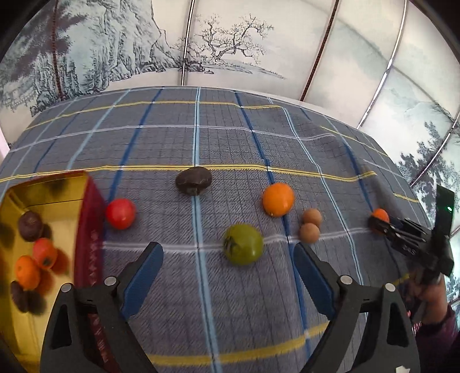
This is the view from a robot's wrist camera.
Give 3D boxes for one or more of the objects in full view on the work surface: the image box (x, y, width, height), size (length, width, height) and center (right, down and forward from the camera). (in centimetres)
green tomato: [224, 224, 40, 41]; [3.5, 3.1, 3.1]; [1.0, 5.6, 15.2] cm

